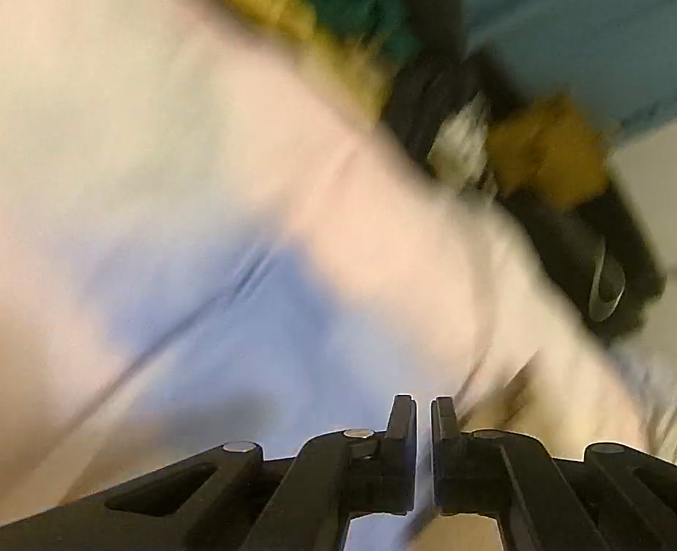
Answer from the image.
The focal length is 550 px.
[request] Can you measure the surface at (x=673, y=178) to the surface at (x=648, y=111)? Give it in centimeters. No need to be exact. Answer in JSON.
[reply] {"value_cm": 26}
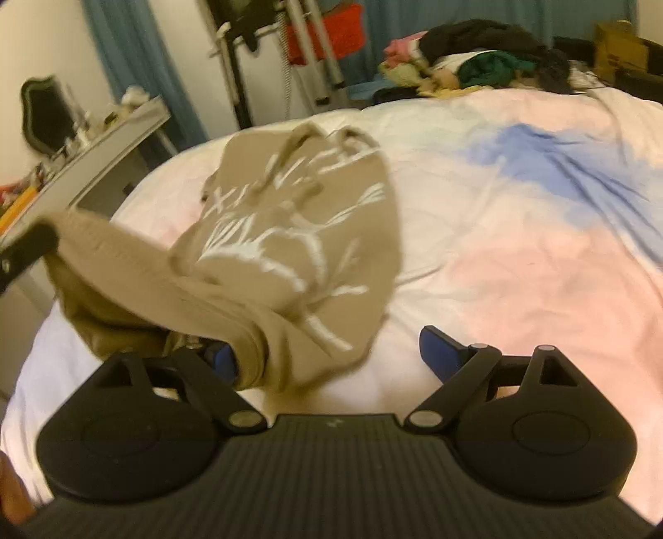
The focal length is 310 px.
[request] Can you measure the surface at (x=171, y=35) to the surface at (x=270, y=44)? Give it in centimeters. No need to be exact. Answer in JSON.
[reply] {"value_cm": 64}
